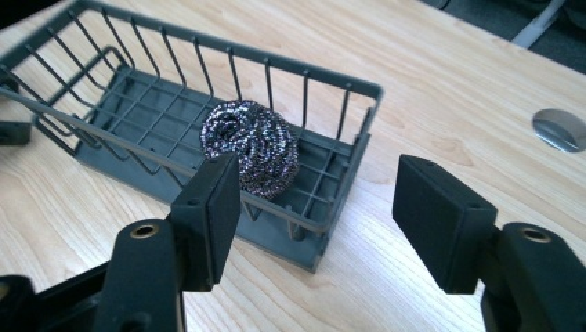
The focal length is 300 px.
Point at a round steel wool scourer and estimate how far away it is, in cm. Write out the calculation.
Position in the image: (245, 129)
Opposite edges: (213, 109), (292, 180)
Span in the image = √((292 - 213)² + (180 - 109)²) = 106 px
True span ≈ 6.1 cm
Distance = focal length · true span / span in the image = 300 · 6.1 / 106 = 17.3 cm
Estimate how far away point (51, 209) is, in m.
0.248
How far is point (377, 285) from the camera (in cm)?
21.4
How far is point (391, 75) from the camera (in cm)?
31.3
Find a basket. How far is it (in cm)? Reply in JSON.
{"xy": [123, 76], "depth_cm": 25.9}
